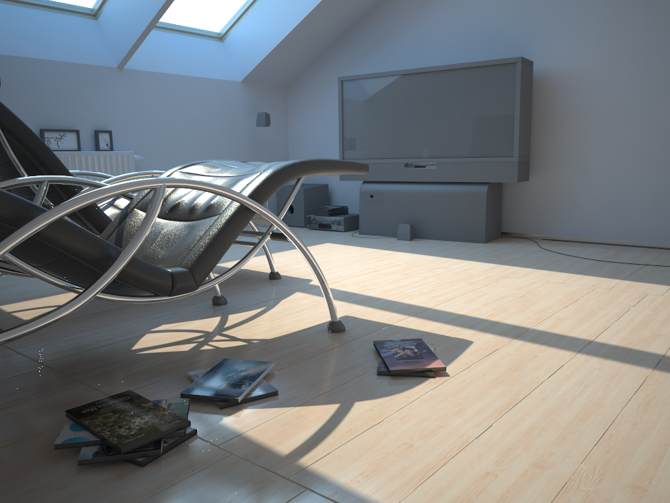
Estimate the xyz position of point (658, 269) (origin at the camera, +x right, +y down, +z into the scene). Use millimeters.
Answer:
(1993, 111, 3574)

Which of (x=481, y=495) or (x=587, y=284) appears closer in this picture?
(x=481, y=495)

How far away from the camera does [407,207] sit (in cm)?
509

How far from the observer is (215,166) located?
252cm

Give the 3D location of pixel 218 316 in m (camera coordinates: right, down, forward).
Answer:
(-0.54, 0.30, 2.69)

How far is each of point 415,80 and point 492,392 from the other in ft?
12.1

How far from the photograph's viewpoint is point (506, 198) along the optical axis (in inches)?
199

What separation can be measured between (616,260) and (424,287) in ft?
5.14

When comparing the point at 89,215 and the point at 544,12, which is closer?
the point at 89,215

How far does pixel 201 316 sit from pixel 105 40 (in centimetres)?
340

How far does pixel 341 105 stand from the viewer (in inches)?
212

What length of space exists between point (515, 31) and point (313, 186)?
2.42m

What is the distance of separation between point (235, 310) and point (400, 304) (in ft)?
2.64

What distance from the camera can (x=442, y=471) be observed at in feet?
4.39

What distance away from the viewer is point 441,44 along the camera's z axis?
17.2 ft

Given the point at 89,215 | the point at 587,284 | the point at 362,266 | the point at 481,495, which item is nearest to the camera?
the point at 481,495

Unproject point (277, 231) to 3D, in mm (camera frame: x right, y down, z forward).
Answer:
(-567, -198, 5746)

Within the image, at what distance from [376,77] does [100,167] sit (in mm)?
2479

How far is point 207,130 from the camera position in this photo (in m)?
5.73

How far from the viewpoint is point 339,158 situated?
215 inches

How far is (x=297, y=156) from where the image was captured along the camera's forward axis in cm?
655

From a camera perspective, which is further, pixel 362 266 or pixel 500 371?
pixel 362 266

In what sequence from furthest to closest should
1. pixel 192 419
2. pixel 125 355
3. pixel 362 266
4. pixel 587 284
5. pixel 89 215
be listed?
pixel 362 266, pixel 587 284, pixel 89 215, pixel 125 355, pixel 192 419
